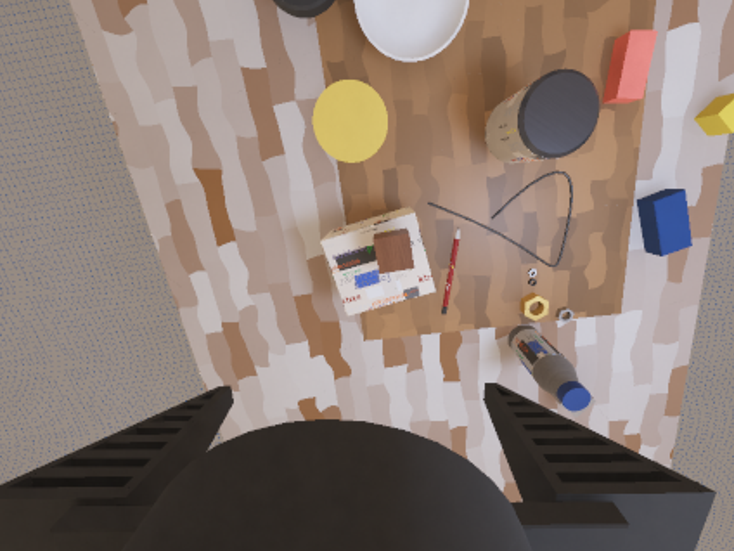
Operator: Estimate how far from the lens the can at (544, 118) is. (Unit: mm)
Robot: 293 mm
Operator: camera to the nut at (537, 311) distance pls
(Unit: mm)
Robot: 453 mm
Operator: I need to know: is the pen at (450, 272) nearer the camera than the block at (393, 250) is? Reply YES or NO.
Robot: NO
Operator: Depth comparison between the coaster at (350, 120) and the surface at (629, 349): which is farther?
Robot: the surface at (629, 349)
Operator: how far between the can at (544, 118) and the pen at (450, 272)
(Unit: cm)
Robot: 20.9 cm
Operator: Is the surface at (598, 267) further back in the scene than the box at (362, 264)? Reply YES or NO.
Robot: YES
